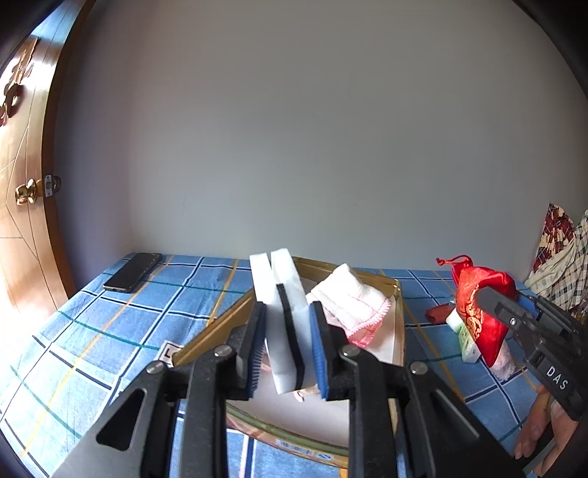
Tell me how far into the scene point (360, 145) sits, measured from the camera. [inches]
~15.2 in

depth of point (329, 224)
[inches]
~17.5 in

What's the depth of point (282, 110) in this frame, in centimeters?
~36.2 cm

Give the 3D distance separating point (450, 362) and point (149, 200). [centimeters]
~61.9 cm

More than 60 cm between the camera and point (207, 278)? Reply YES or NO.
NO

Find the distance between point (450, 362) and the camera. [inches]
~8.4 in

